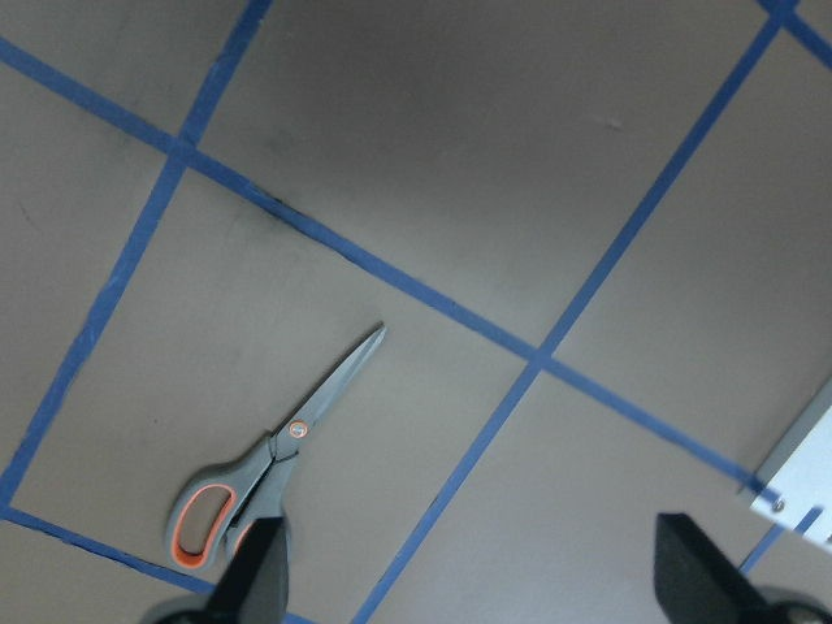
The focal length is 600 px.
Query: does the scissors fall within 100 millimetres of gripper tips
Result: No.
